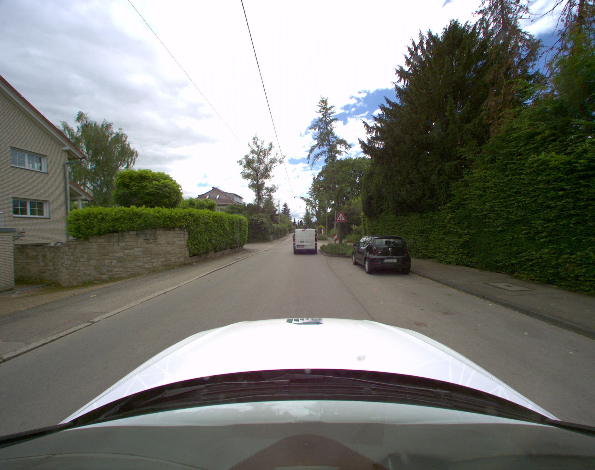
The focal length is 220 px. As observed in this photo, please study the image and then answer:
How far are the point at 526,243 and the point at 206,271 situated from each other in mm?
10954

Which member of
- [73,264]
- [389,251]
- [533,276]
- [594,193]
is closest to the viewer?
[594,193]

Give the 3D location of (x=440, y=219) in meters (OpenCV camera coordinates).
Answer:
(5.94, -0.62, 9.54)

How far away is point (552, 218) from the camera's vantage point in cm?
526

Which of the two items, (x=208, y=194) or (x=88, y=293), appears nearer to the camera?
(x=88, y=293)

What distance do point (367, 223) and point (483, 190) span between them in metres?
12.3

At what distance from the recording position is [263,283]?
6953mm

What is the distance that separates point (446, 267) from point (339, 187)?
8472 mm

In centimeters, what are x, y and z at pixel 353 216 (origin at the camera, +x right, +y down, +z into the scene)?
(889, -288, 3787)

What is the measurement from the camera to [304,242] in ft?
54.1

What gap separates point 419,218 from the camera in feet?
36.3

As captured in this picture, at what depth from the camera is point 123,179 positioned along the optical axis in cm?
1057

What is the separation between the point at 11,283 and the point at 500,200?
2154 cm

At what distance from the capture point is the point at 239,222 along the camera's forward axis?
63.6ft

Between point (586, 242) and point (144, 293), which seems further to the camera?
point (144, 293)

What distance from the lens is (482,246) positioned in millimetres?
7425

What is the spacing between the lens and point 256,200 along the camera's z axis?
37624 millimetres

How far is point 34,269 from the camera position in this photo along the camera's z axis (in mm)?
13302

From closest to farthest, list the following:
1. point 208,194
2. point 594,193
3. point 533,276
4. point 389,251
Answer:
point 594,193
point 533,276
point 389,251
point 208,194

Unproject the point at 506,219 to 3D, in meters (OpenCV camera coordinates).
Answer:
(5.95, -0.41, 6.46)

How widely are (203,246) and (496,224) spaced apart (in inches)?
518

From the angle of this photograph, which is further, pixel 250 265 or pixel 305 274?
pixel 250 265

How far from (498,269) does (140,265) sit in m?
13.5
